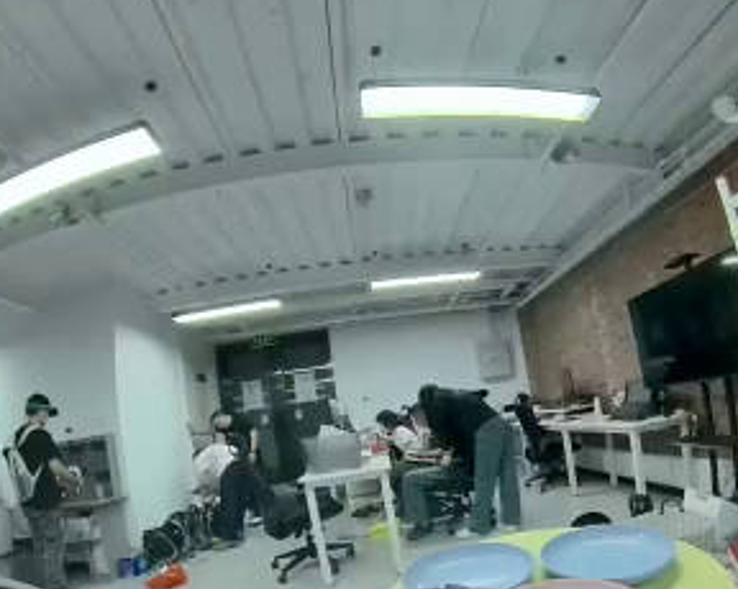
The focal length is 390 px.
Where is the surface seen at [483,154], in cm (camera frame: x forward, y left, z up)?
(259.2, -73.4, 97.3)

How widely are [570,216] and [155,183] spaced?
3.663 metres

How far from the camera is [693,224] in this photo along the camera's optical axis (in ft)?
7.597

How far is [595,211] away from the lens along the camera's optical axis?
3633 millimetres

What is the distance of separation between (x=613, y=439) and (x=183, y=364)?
519.4 centimetres

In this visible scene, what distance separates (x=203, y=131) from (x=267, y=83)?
0.531 meters

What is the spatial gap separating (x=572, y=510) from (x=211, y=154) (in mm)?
3816

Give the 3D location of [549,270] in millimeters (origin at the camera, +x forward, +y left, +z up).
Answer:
(4629, -2245, 387)

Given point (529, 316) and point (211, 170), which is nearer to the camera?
point (211, 170)

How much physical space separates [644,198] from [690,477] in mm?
2292

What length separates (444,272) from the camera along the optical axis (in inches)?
169.67

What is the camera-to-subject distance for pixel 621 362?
321.3 cm

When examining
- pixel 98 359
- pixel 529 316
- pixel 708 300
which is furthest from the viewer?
pixel 529 316

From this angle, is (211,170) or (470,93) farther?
(211,170)

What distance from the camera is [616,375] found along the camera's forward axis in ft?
10.808

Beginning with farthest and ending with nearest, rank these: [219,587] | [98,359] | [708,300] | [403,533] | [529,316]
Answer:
[529,316], [98,359], [403,533], [219,587], [708,300]

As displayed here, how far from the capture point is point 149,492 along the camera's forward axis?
11.398 ft

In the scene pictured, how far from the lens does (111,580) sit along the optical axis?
2581 mm

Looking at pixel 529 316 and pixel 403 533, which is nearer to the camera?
pixel 403 533

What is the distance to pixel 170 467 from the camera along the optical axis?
3.992 m

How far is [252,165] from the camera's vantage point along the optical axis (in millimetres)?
2586

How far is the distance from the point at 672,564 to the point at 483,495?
2.406 metres

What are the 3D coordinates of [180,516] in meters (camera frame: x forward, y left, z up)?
(3.508, 2.069, -2.153)
